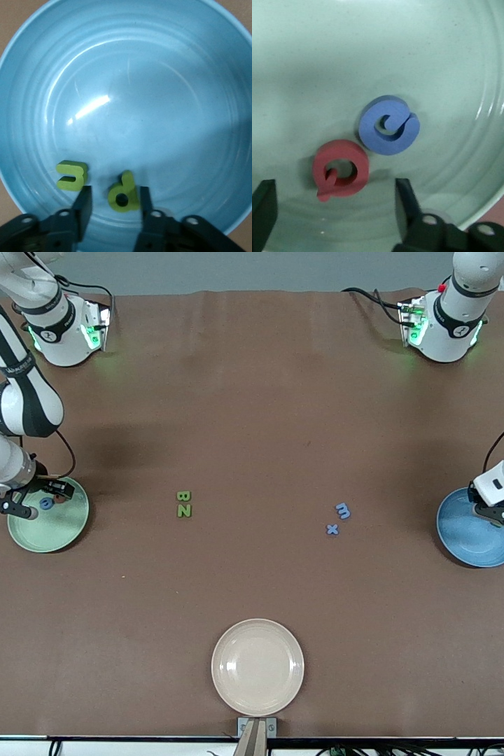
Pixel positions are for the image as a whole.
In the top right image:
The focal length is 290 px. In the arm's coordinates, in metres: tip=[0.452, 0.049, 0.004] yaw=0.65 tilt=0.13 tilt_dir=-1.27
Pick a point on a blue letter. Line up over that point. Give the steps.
Blue letter: pixel (388, 125)
Spot straight below the gripper: (334, 190)
Error right in the picture ≈ 0.029 m
Error up in the picture ≈ 0.040 m
Picture right, in the arm's axes = (cos(yaw), sin(yaw)) = (cos(0.65), sin(0.65)) = (0.796, 0.605)
Picture up, in the arm's axes = (-sin(yaw), cos(yaw)) = (-0.605, 0.796)
Move = error right × picture right + error up × picture up = 0.029 × (0.796, 0.605) + 0.040 × (-0.605, 0.796) = (-0.001, 0.049) m
New position = tip + move = (0.452, 0.049) + (-0.001, 0.049) = (0.451, 0.098) m
Distance to move = √((-0.001)² + 0.049²) = 0.049 m
Already lined up (within 0.02 m)? 0.049 ≥ 0.02, so no
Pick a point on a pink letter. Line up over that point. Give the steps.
Pink letter: pixel (341, 170)
Spot straight below the gripper: (334, 190)
Error right in the picture ≈ 0.003 m
Error up in the picture ≈ 0.009 m
Picture right, in the arm's axes = (cos(yaw), sin(yaw)) = (cos(0.65), sin(0.65)) = (0.796, 0.605)
Picture up, in the arm's axes = (-sin(yaw), cos(yaw)) = (-0.605, 0.796)
Move = error right × picture right + error up × picture up = 0.003 × (0.796, 0.605) + 0.009 × (-0.605, 0.796) = (-0.003, 0.009) m
New position = tip + move = (0.452, 0.049) + (-0.003, 0.009) = (0.449, 0.058) m
Distance to move = √((-0.003)² + 0.009²) = 0.009 m
Already lined up (within 0.02 m)? 0.009 < 0.02, so yes
